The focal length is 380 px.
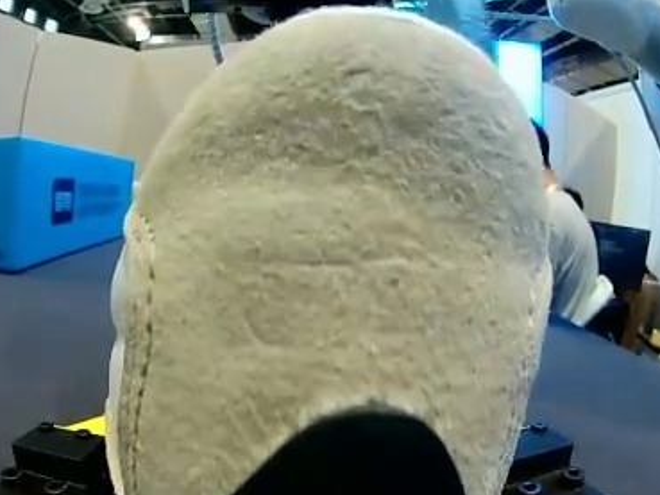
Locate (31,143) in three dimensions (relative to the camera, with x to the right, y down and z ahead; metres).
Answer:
(-0.300, -0.112, 0.287)

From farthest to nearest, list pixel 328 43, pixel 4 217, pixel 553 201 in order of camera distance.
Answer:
1. pixel 553 201
2. pixel 4 217
3. pixel 328 43

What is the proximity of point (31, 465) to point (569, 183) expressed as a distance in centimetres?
283.4

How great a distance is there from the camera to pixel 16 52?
1472 millimetres

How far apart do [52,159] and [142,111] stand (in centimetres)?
246.8

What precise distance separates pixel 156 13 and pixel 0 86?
160.35 inches

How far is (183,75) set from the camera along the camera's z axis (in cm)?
232.7

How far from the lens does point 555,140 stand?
2167 millimetres

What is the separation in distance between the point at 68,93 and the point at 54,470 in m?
2.778

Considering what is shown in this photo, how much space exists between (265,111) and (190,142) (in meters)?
0.012

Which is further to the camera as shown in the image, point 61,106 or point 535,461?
point 61,106

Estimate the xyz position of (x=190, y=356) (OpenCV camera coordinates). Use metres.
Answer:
(-0.018, 0.014, 0.044)

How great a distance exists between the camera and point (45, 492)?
44 mm

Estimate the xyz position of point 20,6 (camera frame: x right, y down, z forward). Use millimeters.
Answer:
(-4106, -3451, 3048)

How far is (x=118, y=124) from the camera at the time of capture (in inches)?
94.61

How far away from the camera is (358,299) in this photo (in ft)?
0.157

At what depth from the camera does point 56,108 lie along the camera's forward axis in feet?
6.250

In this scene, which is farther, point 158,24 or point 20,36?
point 158,24

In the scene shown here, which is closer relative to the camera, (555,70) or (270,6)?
(270,6)

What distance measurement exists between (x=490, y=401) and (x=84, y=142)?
2855 mm

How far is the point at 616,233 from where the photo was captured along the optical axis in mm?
1879

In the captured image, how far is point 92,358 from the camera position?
0.576ft

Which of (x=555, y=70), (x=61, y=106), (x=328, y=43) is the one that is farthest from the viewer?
(x=555, y=70)
